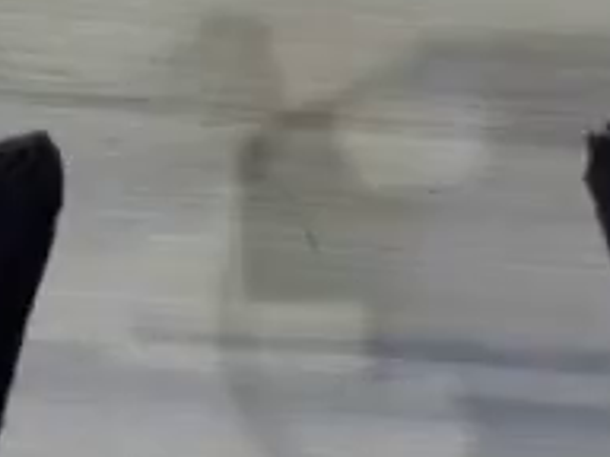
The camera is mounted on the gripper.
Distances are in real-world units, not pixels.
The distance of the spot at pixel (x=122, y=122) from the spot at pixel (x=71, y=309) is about 7.7 cm.
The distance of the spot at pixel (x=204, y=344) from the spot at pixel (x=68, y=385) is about 5.6 cm.
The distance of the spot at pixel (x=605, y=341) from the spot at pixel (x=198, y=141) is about 17.9 cm.
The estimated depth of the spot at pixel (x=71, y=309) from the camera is 47.0 cm.
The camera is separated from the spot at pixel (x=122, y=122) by 46.2 cm.
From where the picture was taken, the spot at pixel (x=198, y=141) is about 46.3 cm away.
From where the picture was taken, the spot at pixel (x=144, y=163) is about 46.4 cm away.
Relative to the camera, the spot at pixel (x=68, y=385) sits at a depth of 47.3 cm.
